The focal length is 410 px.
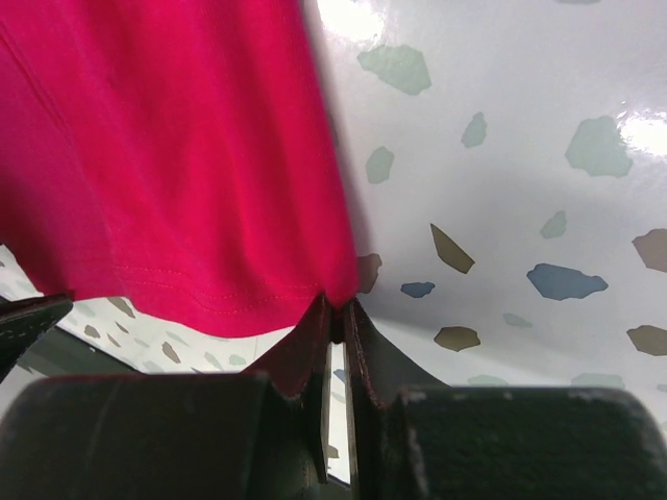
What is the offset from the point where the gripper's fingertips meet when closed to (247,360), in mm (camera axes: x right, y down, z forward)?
(-47, 36, 62)

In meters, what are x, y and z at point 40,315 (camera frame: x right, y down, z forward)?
(-0.150, 0.029, 0.201)

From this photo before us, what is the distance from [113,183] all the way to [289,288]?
0.077 m

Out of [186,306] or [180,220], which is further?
[186,306]

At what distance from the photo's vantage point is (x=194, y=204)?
137mm

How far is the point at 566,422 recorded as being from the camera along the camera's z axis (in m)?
0.031

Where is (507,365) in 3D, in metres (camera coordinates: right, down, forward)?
(0.056, 0.037, 0.139)

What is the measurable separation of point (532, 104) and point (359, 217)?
55 millimetres

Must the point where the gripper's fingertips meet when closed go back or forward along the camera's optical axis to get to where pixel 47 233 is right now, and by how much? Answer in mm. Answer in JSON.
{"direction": "forward", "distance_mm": 47}

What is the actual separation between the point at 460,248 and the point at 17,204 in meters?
0.201

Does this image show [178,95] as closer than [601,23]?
No

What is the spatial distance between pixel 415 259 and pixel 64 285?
0.195m

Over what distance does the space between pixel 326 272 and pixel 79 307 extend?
0.204 meters

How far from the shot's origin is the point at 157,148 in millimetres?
128

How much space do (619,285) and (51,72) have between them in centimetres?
18.1

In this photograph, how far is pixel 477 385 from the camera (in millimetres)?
33

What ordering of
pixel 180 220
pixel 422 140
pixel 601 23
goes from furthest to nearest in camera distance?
pixel 180 220, pixel 422 140, pixel 601 23

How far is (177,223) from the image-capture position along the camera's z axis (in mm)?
144

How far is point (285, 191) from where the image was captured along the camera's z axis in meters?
0.122

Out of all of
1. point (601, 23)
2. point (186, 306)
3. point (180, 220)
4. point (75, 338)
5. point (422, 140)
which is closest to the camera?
point (601, 23)

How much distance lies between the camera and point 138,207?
0.509 feet

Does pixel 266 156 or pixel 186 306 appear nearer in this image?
pixel 266 156

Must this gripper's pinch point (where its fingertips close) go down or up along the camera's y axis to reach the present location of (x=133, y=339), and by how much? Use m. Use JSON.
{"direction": "down", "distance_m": 0.034}

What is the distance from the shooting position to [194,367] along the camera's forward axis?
0.245m

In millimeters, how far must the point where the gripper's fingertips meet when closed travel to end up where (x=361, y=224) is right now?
38

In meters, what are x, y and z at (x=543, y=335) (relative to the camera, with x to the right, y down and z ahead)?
(0.062, 0.024, 0.124)

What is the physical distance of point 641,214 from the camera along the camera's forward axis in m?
0.091
